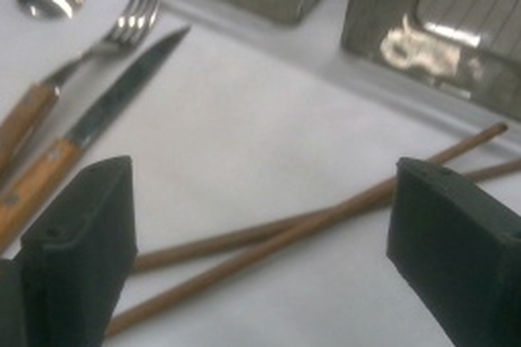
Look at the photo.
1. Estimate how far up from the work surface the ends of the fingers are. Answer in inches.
2.9
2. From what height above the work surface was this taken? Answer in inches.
6.6
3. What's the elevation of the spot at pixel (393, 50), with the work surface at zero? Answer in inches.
0.6
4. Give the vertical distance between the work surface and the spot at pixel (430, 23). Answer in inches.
1.5
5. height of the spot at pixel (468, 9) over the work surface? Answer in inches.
1.9
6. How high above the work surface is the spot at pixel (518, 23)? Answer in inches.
2.0
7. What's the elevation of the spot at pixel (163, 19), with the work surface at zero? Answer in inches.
0.0
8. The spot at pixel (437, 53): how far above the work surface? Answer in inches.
0.9
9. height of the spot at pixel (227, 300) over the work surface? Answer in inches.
0.0
